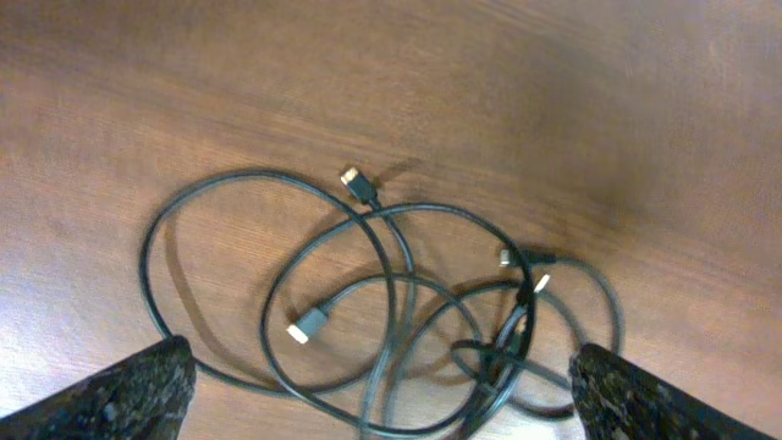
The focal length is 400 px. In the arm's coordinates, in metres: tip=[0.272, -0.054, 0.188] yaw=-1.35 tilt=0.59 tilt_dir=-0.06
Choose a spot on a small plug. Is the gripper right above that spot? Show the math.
Small plug: at (310, 323)
Spot straight below the gripper: (340, 295)
Offset right in the picture ~ -0.021 m
Offset up in the picture ~ -0.019 m
Picture right, in the arm's axes = (cos(yaw), sin(yaw)) = (cos(-1.35), sin(-1.35)) = (0.219, -0.976)
Picture up, in the arm's axes = (-sin(yaw), cos(yaw)) = (0.976, 0.219)
Move = offset right * picture right + offset up * picture up = -0.021 * (0.219, -0.976) + (-0.019) * (0.976, 0.219) = (-0.023, 0.016) m
Goal = tip + move = (0.272, -0.054) + (-0.023, 0.016) = (0.249, -0.038) m
Distance to move = sqrt((-0.023)**2 + 0.016**2) = 0.028 m
Lined up (within 0.02 m)? 0.028 >= 0.02, so no
